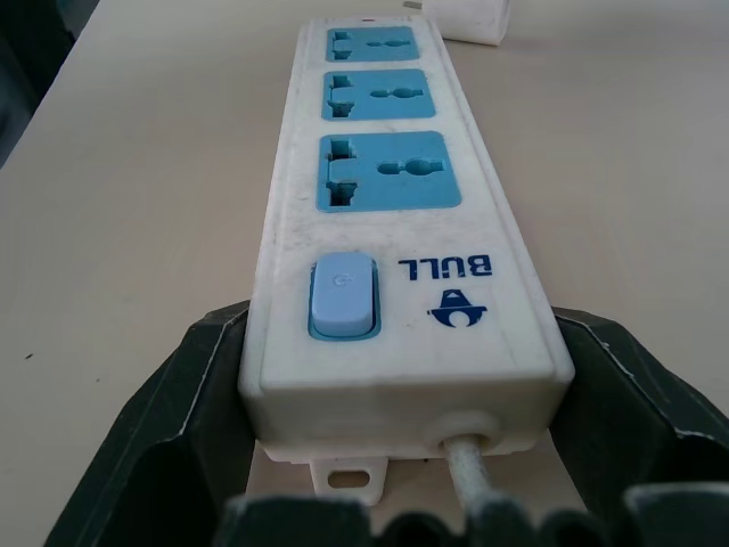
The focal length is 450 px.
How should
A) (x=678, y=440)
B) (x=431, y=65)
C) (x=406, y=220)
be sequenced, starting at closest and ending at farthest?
(x=678, y=440) < (x=406, y=220) < (x=431, y=65)

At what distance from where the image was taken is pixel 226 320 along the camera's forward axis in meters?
0.079

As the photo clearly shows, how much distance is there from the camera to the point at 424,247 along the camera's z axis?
87 millimetres

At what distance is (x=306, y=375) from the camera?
7.0 centimetres

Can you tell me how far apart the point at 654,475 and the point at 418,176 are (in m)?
0.072

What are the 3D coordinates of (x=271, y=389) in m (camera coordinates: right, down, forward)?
(-0.013, 0.018, 0.069)

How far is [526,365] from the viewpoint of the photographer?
6.9 cm

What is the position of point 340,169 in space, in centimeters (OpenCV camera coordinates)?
(-0.4, -2.5, 10.6)

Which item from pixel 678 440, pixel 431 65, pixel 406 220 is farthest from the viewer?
pixel 431 65

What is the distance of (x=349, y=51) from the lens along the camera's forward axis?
0.155m

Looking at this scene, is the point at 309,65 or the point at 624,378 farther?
the point at 309,65

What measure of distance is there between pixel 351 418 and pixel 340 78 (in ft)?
0.362

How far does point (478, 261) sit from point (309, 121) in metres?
0.067

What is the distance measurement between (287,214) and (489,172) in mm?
49

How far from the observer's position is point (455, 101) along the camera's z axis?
0.432 ft

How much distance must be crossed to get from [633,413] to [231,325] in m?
0.063

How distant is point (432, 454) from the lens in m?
0.080

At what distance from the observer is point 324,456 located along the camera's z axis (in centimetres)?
8.1

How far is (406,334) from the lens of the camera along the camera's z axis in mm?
75

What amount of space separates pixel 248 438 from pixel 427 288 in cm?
4.0

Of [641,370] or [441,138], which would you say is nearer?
[641,370]

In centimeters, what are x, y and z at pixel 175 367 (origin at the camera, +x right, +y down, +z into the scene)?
(-2.8, 1.4, 6.7)

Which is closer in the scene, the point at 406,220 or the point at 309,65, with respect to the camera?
the point at 406,220
